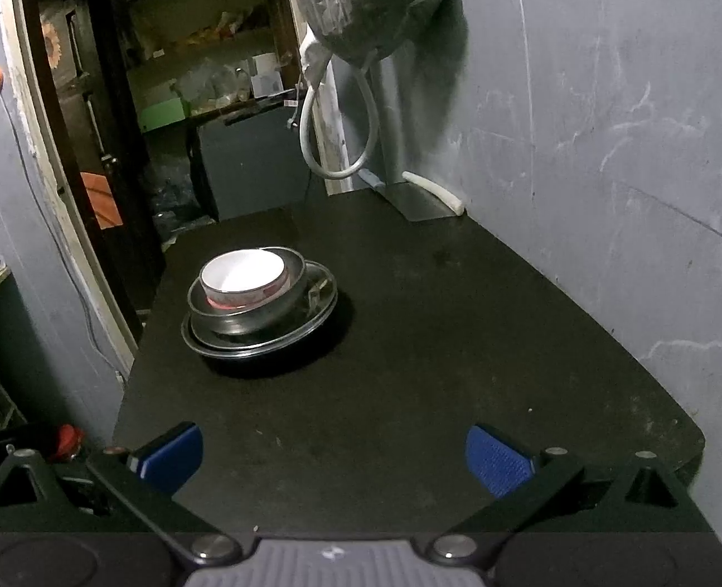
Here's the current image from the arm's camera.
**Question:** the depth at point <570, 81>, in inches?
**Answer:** Estimated at 12.9 in.

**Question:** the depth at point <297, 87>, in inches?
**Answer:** Estimated at 51.7 in.

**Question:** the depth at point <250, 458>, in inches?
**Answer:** Estimated at 11.5 in.

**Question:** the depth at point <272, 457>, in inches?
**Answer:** Estimated at 11.5 in.

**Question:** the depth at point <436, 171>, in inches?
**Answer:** Estimated at 28.4 in.

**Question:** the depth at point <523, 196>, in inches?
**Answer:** Estimated at 18.7 in.

